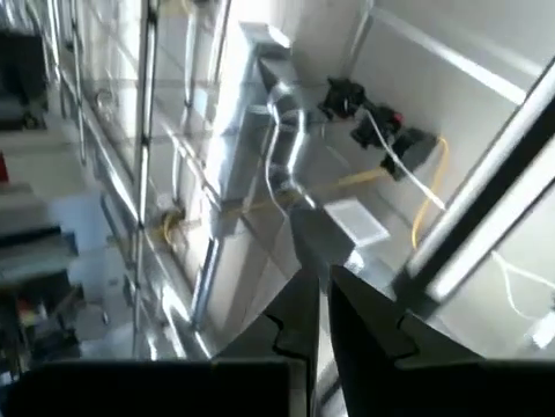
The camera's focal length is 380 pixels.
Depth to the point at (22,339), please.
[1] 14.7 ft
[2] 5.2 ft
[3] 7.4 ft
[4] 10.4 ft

4

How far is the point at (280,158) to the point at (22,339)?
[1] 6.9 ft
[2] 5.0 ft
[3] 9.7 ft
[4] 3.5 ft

3

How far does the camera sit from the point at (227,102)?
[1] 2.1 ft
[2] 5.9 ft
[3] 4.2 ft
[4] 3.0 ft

2

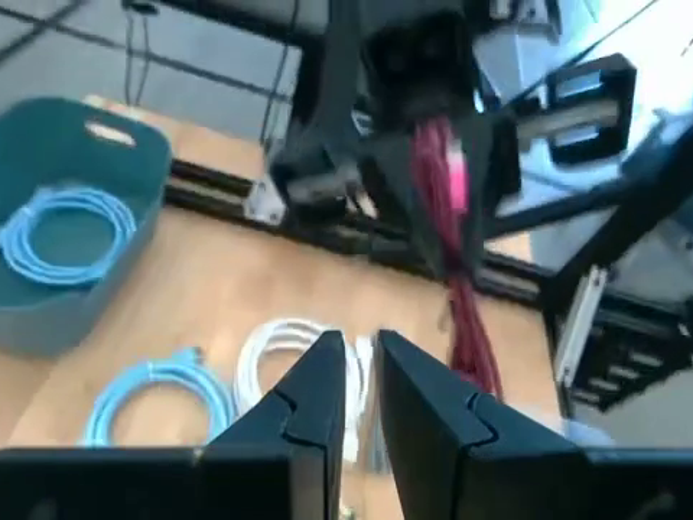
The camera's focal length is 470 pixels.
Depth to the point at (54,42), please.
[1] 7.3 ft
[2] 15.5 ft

1

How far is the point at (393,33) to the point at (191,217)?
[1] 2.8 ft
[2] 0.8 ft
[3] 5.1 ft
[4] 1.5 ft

4

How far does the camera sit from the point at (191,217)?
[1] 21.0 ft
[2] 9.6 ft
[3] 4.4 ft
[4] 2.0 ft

4

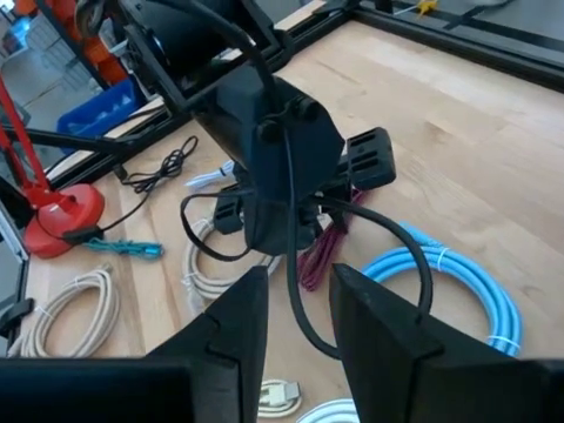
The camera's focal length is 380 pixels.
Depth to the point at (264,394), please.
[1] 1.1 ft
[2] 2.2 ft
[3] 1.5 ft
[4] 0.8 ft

1

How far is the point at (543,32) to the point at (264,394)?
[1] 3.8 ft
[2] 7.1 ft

2

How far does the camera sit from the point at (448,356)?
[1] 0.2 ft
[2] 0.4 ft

1

